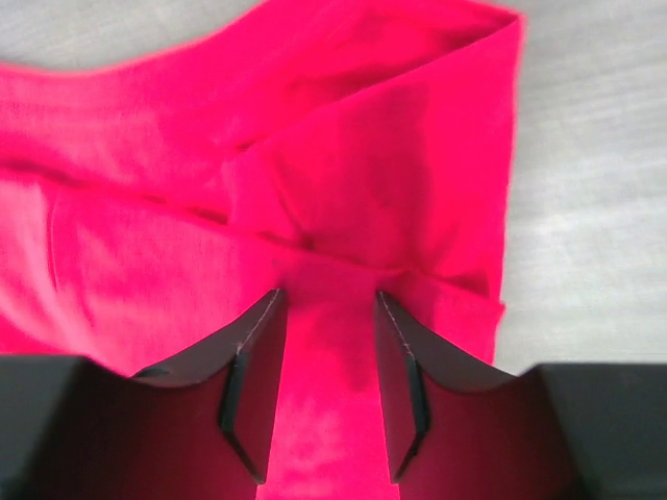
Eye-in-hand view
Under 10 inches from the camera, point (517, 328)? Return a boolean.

True

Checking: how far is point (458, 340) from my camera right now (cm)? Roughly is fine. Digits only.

15

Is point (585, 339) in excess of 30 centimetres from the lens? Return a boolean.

False

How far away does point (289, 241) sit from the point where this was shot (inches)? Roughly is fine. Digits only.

6

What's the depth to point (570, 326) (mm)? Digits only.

142

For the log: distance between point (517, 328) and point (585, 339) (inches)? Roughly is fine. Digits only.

1

